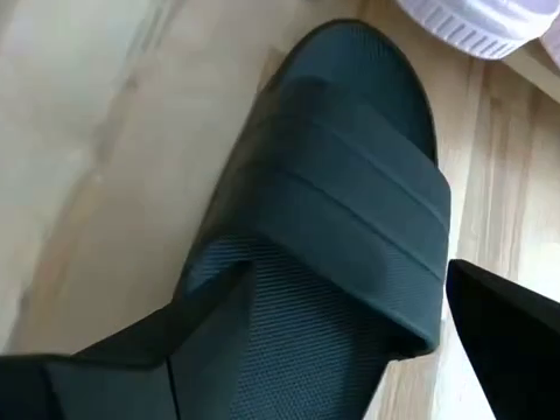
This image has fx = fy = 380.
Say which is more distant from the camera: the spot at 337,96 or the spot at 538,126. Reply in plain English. Of the spot at 337,96 and the spot at 538,126, the one farther from the camera is the spot at 538,126.
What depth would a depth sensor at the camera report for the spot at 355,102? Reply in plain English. The scene depth at the spot at 355,102 is 14.7 centimetres.
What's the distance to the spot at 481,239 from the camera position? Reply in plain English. In this image, the depth of the spot at 481,239 is roughly 21.6 centimetres.
